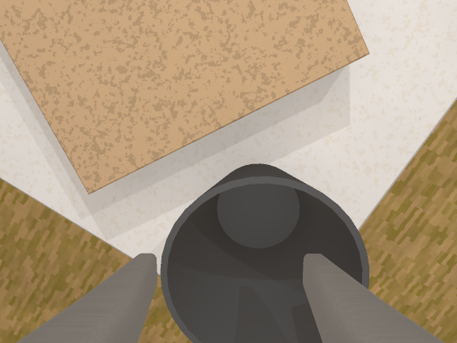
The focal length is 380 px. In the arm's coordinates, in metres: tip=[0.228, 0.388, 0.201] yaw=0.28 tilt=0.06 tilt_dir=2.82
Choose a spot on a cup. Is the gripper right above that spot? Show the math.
Cup: at (255, 267)
Where the gripper would land: (237, 201)
Gap right in the image ≈ 0.012 m
Gap up in the image ≈ -0.037 m
Image right, in the arm's axes = (cos(yaw), sin(yaw)) = (cos(0.28), sin(0.28)) = (0.961, 0.276)
Image up, in the arm's axes = (-sin(yaw), cos(yaw)) = (-0.276, 0.961)
Move = gap right × image right + gap up × image up = 0.012 × (0.961, 0.276) + (-0.037) × (-0.276, 0.961) = (0.022, -0.032) m
Goal = tip + move = (0.228, 0.388) + (0.022, -0.032) = (0.250, 0.356) m
Length of the move = √(0.022² + (-0.032)²) = 0.039 m
Lined up (within 0.02 m)? 0.039 ≥ 0.02, so no
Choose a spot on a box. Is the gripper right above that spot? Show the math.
Box: at (159, 38)
Where the gripper would land: (237, 201)
Gap right in the image ≈ -0.043 m
Gap up in the image ≈ 0.102 m
Image right, in the arm's axes = (cos(yaw), sin(yaw)) = (cos(0.28), sin(0.28)) = (0.961, 0.276)
Image up, in the arm's axes = (-sin(yaw), cos(yaw)) = (-0.276, 0.961)
Move = gap right × image right + gap up × image up = -0.043 × (0.961, 0.276) + 0.102 × (-0.276, 0.961) = (-0.069, 0.086) m
Goal = tip + move = (0.228, 0.388) + (-0.069, 0.086) = (0.159, 0.474) m
Length of the move = √((-0.069)² + 0.086²) = 0.110 m
Lined up (within 0.02 m)? 0.110 ≥ 0.02, so no
